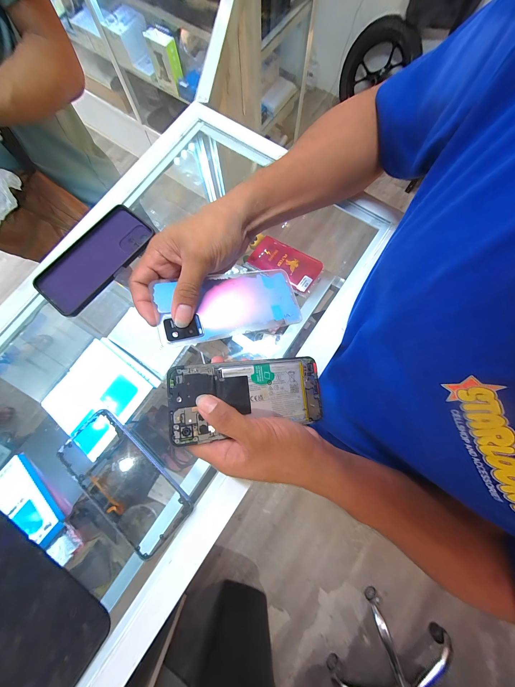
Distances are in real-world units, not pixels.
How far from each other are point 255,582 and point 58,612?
4.428 ft

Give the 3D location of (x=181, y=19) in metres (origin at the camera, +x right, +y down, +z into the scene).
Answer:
(-0.254, -1.087, 0.783)

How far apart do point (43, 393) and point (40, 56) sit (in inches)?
21.59

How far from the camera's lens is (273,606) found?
1.138 meters

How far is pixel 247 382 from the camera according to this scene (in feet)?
0.777

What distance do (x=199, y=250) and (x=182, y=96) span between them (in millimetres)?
1316

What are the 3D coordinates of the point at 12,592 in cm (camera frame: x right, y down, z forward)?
(-26.1, 26.4, 24.8)

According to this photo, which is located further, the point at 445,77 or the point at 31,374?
the point at 31,374

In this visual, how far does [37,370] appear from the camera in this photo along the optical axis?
1.564ft

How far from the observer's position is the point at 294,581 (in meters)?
1.134

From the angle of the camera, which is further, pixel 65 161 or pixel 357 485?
pixel 65 161

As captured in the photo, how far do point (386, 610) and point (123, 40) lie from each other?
9.120 ft

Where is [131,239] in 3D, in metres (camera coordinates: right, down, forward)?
(-0.181, -0.150, 0.336)

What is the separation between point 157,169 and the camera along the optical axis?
0.360 m

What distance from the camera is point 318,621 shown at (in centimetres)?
113.6

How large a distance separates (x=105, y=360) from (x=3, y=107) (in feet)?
1.386

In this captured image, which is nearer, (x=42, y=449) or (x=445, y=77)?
(x=445, y=77)

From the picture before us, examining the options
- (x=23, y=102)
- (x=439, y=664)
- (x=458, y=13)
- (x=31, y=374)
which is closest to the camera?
(x=23, y=102)

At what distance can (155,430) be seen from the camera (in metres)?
0.716

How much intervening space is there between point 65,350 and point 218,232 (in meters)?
0.465

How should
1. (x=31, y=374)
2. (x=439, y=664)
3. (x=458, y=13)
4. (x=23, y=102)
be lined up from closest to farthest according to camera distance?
(x=23, y=102) < (x=31, y=374) < (x=439, y=664) < (x=458, y=13)

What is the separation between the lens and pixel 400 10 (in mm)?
1221

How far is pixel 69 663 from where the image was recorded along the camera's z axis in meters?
0.236
